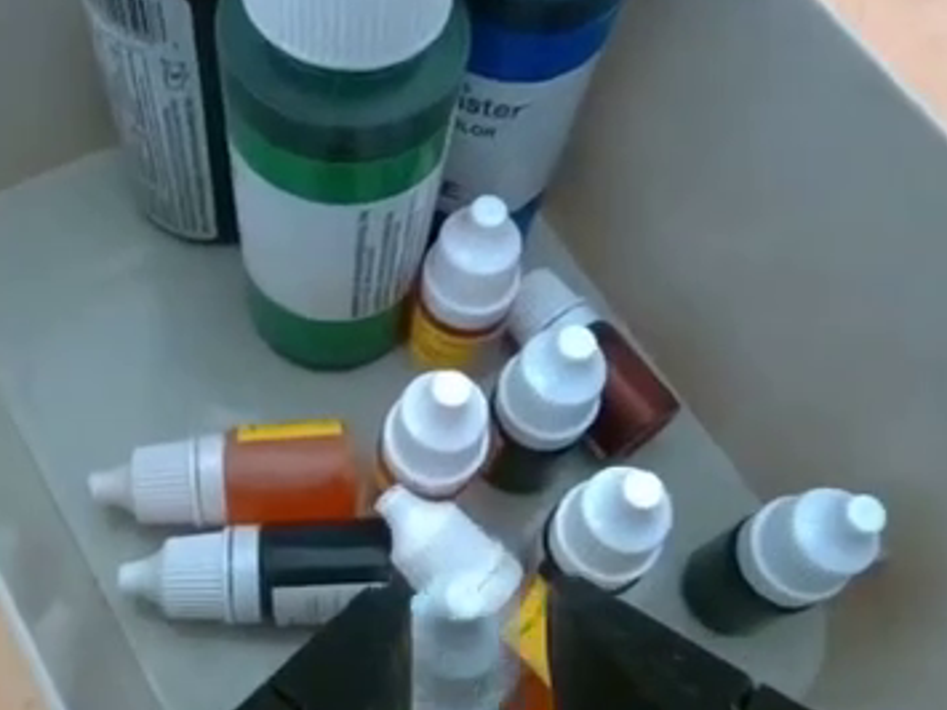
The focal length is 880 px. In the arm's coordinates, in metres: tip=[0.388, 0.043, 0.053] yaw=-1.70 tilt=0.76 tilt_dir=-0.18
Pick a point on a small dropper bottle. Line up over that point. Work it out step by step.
Small dropper bottle: pixel (460, 631)
Spot straight below the gripper: (464, 634)
Offset right in the image ≈ -0.001 m
Offset up in the image ≈ 0.001 m
Image right, in the arm's axes = (cos(yaw), sin(yaw)) = (cos(-1.70), sin(-1.70)) = (-0.129, -0.992)
Image up, in the arm's axes = (-sin(yaw), cos(yaw)) = (0.992, -0.129)
Move = offset right × image right + offset up × image up = -0.001 × (-0.129, -0.992) + 0.001 × (0.992, -0.129) = (0.001, 0.001) m
Target = tip + move = (0.388, 0.043) + (0.001, 0.001) = (0.389, 0.044) m
Distance to move = √(0.001² + 0.001²) = 0.001 m
Lined up to begin with (within 0.02 m)? 0.001 < 0.02, so yes
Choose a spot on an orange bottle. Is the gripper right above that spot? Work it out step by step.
Orange bottle: pixel (238, 473)
Spot straight below the gripper: (464, 634)
Offset right in the image ≈ -0.037 m
Offset up in the image ≈ 0.031 m
Image right, in the arm's axes = (cos(yaw), sin(yaw)) = (cos(-1.70), sin(-1.70)) = (-0.129, -0.992)
Image up, in the arm's axes = (-sin(yaw), cos(yaw)) = (0.992, -0.129)
Move = offset right × image right + offset up × image up = -0.037 × (-0.129, -0.992) + 0.031 × (0.992, -0.129) = (0.036, 0.033) m
Target = tip + move = (0.388, 0.043) + (0.036, 0.033) = (0.424, 0.076) m
Distance to move = √(0.036² + 0.033²) = 0.049 m
Lined up (within 0.02 m)? 0.049 ≥ 0.02, so no
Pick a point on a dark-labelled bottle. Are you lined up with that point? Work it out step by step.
Dark-labelled bottle: pixel (260, 575)
Spot straight below the gripper: (464, 634)
Offset right in the image ≈ -0.032 m
Offset up in the image ≈ 0.014 m
Image right, in the arm's axes = (cos(yaw), sin(yaw)) = (cos(-1.70), sin(-1.70)) = (-0.129, -0.992)
Image up, in the arm's axes = (-sin(yaw), cos(yaw)) = (0.992, -0.129)
Move = offset right × image right + offset up × image up = -0.032 × (-0.129, -0.992) + 0.014 × (0.992, -0.129) = (0.018, 0.030) m
Target = tip + move = (0.388, 0.043) + (0.018, 0.030) = (0.406, 0.073) m
Distance to move = √(0.018² + 0.030²) = 0.035 m
Lined up (within 0.02 m)? 0.035 ≥ 0.02, so no
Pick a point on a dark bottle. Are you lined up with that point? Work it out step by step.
Dark bottle: pixel (772, 556)
Spot straight below the gripper: (464, 634)
Offset right in the image ≈ 0.049 m
Offset up in the image ≈ 0.013 m
Image right, in the arm's axes = (cos(yaw), sin(yaw)) = (cos(-1.70), sin(-1.70)) = (-0.129, -0.992)
Image up, in the arm's axes = (-sin(yaw), cos(yaw)) = (0.992, -0.129)
Move = offset right × image right + offset up × image up = 0.049 × (-0.129, -0.992) + 0.013 × (0.992, -0.129) = (0.007, -0.050) m
Target = tip + move = (0.388, 0.043) + (0.007, -0.050) = (0.395, -0.007) m
Distance to move = √(0.007² + (-0.050)²) = 0.050 m
Lined up (within 0.02 m)? 0.050 ≥ 0.02, so no
